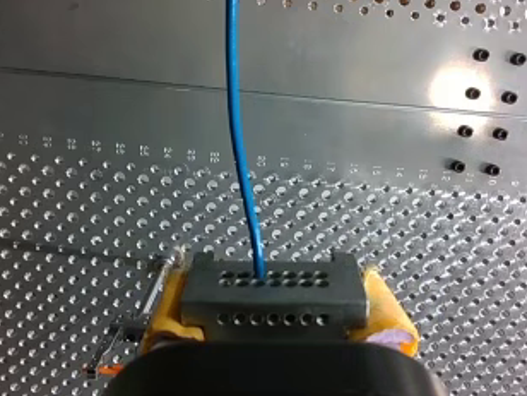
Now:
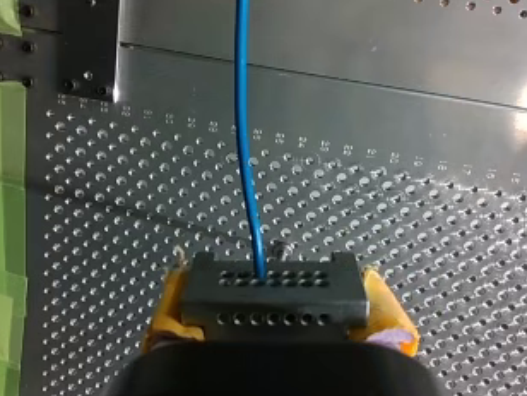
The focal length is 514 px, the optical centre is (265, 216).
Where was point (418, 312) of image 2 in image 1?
hidden
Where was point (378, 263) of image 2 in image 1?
hidden
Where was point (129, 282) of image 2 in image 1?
[4, 315]
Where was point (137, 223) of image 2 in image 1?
[5, 253]
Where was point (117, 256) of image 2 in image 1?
out of view
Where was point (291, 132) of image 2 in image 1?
[154, 144]
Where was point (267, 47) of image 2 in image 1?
[117, 58]
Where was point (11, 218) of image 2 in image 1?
out of view
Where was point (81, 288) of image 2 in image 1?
out of view
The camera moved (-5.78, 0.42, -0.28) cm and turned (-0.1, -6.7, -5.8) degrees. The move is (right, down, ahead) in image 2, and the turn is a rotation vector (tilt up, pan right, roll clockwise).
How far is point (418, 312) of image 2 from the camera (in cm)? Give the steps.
Same point in image 1: hidden, so can't triangulate
Depth ≈ 48.0 cm
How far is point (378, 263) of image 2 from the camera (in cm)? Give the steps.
Same point in image 1: hidden, so can't triangulate
Depth ≈ 47.0 cm
